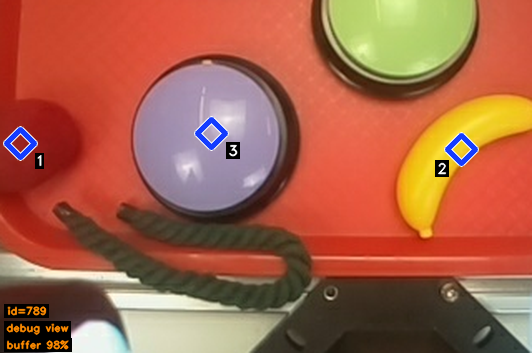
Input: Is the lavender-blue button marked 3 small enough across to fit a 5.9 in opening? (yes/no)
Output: yes
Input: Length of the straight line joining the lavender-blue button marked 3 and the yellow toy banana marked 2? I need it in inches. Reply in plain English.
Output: Roughly 4.8 in.
